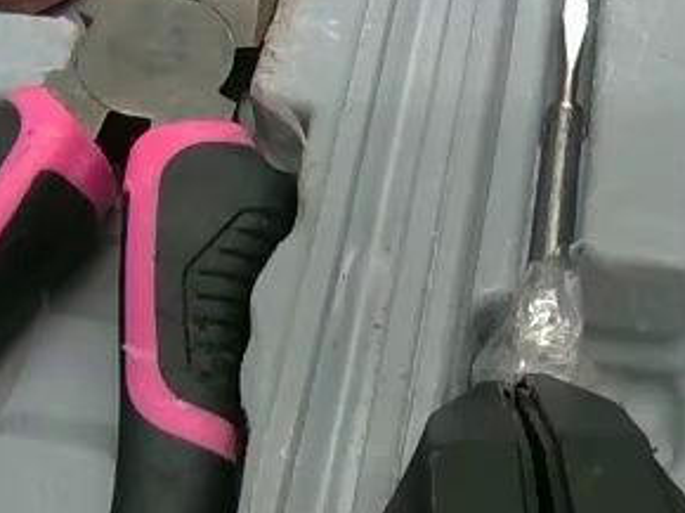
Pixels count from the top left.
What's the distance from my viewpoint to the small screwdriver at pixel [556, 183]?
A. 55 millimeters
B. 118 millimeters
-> B.
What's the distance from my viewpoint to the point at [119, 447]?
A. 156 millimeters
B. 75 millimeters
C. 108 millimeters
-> C.
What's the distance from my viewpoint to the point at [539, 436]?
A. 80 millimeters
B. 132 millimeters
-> A.
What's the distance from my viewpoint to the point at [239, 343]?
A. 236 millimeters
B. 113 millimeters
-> B.
